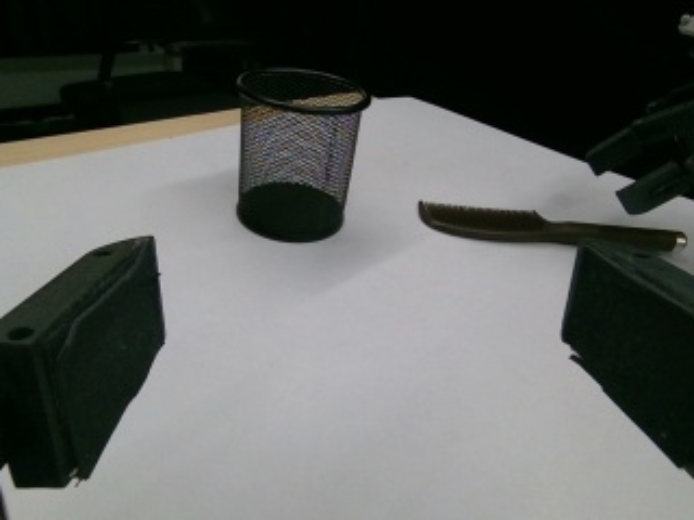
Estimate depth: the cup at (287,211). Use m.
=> Maybe 0.326 meters.
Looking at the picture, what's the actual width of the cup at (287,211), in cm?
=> Roughly 7.5 centimeters.
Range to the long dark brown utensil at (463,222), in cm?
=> The depth is 38.6 centimeters.
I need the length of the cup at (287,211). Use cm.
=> I'd say 12.9 centimeters.
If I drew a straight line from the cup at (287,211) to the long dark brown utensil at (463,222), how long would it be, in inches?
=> Roughly 5.9 inches in a straight line.
